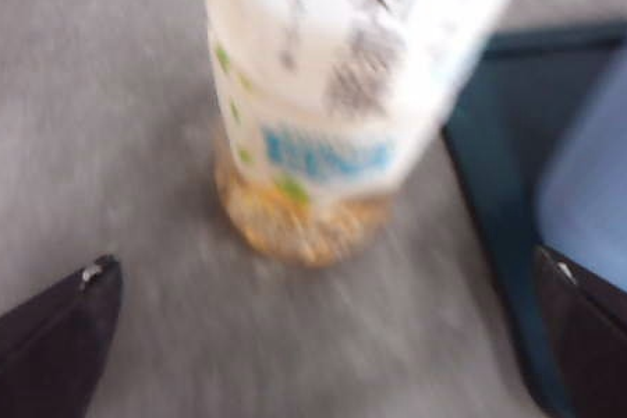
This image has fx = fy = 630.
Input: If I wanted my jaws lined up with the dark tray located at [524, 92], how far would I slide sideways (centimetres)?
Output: Looks like 8.2 cm to the right.
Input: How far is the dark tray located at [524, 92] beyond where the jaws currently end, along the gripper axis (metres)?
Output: It's 0.153 m.
